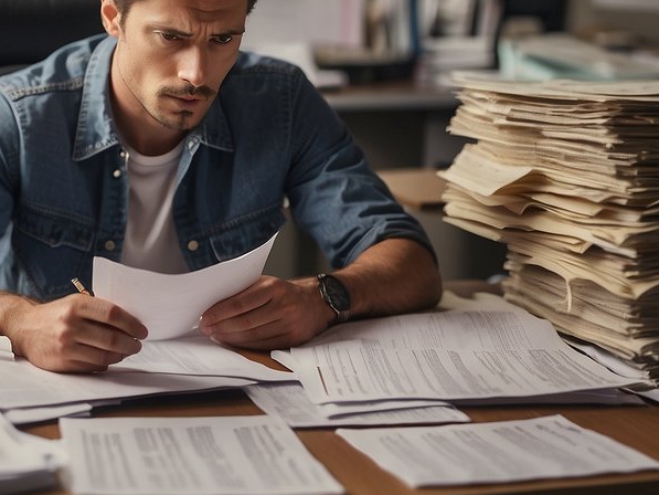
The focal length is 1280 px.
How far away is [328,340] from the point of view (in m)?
1.40

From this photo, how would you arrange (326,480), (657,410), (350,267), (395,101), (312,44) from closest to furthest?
(326,480) < (657,410) < (350,267) < (395,101) < (312,44)

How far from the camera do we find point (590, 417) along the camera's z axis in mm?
1238

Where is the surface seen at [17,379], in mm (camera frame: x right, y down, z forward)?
(-294, 125, 1198)

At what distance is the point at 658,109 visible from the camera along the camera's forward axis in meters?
1.35

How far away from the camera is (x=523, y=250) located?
4.95 ft

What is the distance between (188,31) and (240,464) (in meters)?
0.67

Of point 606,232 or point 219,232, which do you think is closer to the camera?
point 606,232

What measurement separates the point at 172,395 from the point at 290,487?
0.23 metres

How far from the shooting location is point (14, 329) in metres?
1.29

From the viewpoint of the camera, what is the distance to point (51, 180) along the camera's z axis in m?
1.66

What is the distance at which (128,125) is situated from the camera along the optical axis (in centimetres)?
174

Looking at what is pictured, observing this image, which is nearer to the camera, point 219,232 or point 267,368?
point 267,368

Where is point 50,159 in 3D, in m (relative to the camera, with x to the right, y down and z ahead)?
(-0.37, -0.11, 1.65)

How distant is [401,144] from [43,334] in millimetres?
2014

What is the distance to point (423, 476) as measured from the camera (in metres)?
1.05

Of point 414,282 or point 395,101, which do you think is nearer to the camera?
point 414,282

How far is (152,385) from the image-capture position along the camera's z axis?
3.96 ft

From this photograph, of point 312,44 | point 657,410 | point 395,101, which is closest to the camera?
point 657,410

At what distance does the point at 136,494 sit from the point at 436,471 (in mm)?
247

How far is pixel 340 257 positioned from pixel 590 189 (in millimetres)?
439

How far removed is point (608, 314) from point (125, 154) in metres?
0.68

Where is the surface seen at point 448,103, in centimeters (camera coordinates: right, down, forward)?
(29, -35, 313)
